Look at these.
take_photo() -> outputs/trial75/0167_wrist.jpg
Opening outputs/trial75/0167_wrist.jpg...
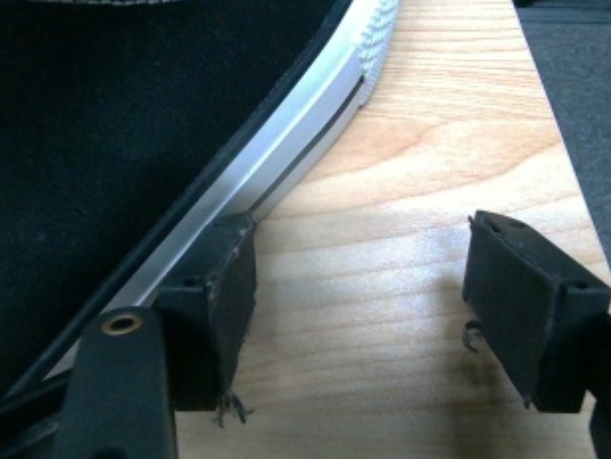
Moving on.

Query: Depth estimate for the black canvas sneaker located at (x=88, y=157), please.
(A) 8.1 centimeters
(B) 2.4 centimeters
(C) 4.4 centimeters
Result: (A)
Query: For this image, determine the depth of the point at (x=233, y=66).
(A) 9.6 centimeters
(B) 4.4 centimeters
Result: (A)
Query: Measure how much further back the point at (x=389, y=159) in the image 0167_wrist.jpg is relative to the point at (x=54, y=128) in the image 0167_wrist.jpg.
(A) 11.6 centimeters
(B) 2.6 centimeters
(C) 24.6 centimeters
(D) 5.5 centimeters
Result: (D)
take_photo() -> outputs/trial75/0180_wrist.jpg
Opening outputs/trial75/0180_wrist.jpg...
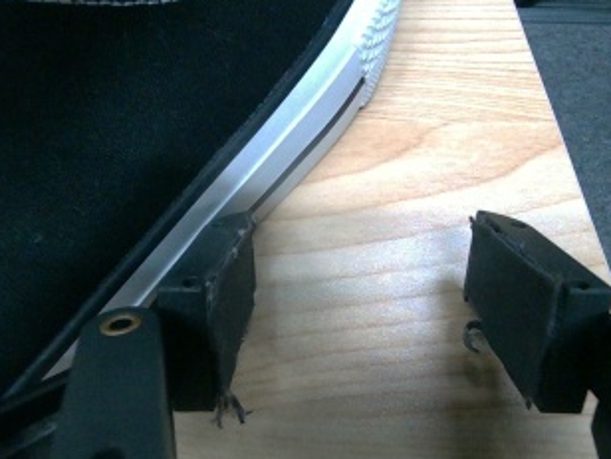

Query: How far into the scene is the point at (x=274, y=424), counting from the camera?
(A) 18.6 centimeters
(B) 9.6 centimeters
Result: (B)
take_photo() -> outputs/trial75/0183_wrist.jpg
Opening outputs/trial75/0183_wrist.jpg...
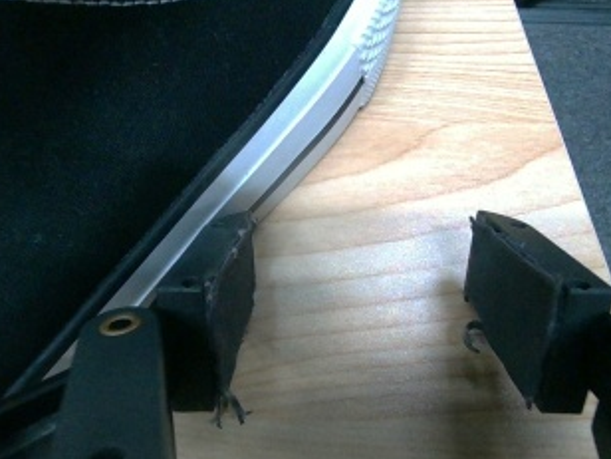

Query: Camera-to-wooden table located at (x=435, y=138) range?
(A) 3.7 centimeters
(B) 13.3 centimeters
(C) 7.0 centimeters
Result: (B)
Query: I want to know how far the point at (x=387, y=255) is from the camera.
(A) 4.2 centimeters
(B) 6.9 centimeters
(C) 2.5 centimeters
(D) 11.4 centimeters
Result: (D)
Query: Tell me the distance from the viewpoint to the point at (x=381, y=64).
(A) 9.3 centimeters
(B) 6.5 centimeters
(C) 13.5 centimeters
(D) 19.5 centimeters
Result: (C)
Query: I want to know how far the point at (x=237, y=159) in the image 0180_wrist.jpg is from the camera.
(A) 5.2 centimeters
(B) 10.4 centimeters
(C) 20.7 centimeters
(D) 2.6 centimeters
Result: (B)
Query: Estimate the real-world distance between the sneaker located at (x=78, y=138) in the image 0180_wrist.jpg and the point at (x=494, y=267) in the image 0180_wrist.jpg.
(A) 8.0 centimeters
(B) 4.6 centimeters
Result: (A)
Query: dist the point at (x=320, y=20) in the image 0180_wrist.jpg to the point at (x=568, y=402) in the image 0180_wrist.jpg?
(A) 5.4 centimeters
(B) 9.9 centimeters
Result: (B)
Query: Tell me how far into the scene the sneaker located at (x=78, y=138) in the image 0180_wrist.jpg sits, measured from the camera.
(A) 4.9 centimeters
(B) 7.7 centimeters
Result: (B)
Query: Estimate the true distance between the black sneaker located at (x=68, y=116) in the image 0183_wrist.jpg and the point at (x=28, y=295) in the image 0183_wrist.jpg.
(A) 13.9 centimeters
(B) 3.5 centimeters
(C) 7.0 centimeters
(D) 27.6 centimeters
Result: (B)
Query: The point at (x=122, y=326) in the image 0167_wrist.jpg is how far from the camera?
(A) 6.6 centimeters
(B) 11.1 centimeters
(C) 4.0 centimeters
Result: (A)
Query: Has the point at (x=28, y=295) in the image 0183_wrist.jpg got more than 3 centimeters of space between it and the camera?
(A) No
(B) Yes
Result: (B)
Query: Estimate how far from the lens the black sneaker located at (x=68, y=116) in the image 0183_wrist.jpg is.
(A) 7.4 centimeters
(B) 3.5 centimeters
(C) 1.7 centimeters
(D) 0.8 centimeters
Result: (A)
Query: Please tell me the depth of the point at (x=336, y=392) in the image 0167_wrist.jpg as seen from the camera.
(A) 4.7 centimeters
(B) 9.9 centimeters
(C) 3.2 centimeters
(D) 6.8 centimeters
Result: (B)
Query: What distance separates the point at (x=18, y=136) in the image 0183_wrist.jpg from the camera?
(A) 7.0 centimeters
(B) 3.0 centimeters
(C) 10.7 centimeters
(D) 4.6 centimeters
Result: (A)
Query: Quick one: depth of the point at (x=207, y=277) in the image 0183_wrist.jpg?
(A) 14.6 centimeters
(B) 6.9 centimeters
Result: (B)
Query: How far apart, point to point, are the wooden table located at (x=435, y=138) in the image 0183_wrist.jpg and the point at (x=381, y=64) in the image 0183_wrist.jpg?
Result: 2.9 centimeters
